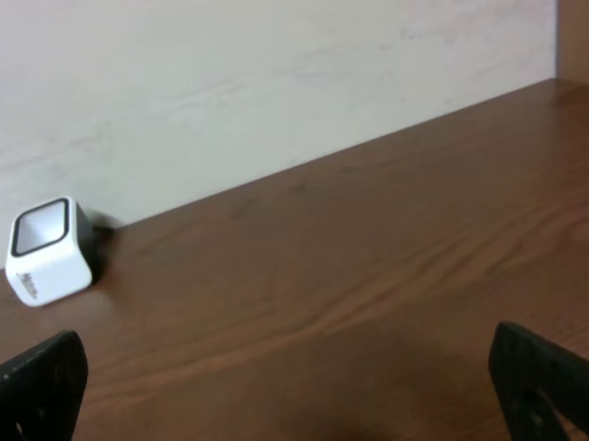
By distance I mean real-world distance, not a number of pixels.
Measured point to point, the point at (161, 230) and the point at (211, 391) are 30.2 centimetres apart.
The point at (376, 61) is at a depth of 55.9 centimetres.
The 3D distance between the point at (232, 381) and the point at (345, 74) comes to 43.3 centimetres.
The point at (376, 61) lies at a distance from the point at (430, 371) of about 43.7 centimetres.
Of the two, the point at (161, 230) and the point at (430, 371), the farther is the point at (161, 230).
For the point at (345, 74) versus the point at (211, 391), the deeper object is the point at (345, 74).
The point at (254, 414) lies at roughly 27.5 centimetres from the camera.
